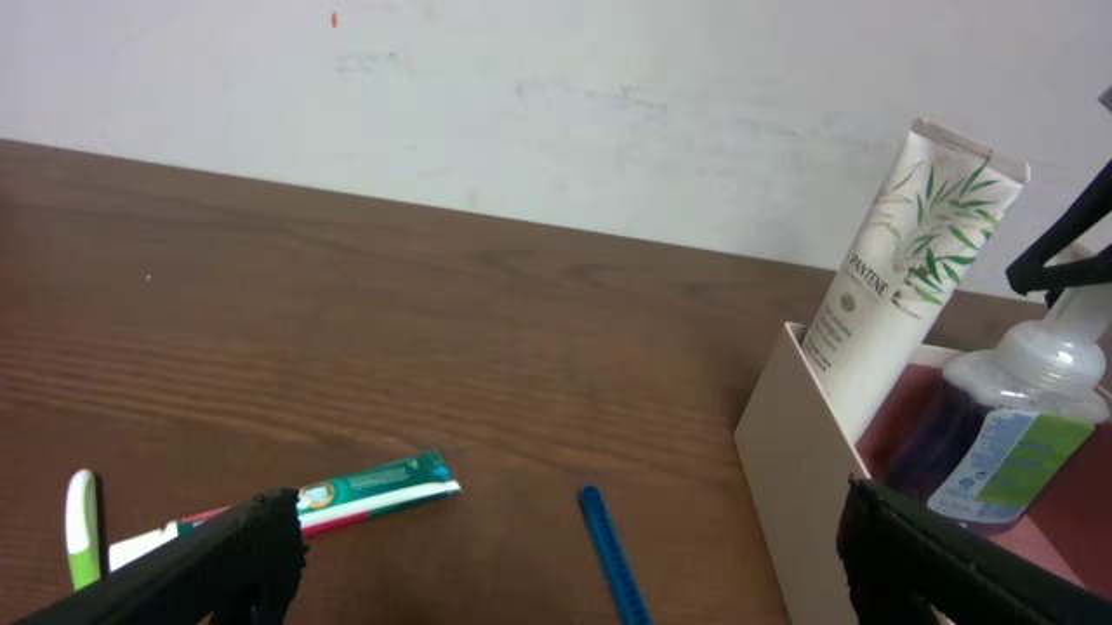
Q: What is the true length of the tube seen at (951, 188), not its size in pixels (cm)? Roughly is fine.
A: Approximately 12 cm
Q: Is the width of the tube seen at (951, 188) above 2 cm? Return a boolean.
A: True
